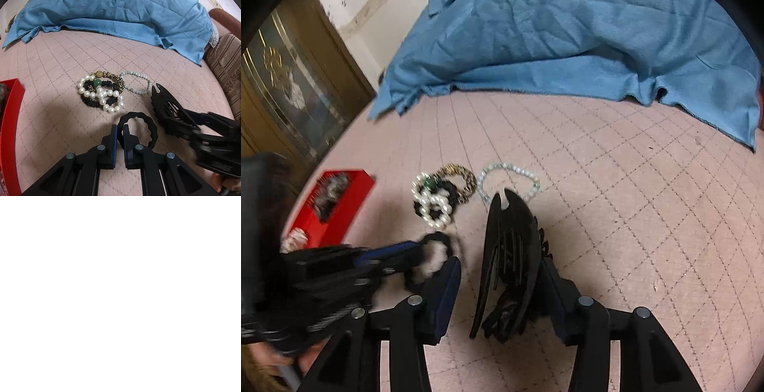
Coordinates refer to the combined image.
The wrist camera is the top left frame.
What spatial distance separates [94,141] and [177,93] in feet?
0.662

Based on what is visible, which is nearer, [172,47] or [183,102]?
[183,102]

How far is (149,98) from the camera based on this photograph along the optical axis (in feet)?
0.595

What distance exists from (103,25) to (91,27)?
0.042 meters

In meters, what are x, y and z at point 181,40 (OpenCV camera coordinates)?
(0.283, -0.272, 0.348)

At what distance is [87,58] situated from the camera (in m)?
0.199

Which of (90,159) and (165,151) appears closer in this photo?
(90,159)

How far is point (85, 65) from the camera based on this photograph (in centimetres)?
18.6

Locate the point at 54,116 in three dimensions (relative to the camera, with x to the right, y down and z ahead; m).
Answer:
(-0.098, 0.026, 0.123)

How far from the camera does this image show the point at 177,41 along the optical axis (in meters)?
0.353

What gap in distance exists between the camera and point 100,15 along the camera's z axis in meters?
0.263

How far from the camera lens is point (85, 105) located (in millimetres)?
145

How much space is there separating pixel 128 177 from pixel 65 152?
0.090 meters

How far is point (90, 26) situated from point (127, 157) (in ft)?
1.240

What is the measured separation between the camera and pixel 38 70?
0.155 metres

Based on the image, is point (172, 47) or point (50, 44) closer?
point (50, 44)

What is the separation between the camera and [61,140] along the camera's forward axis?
0.110 m
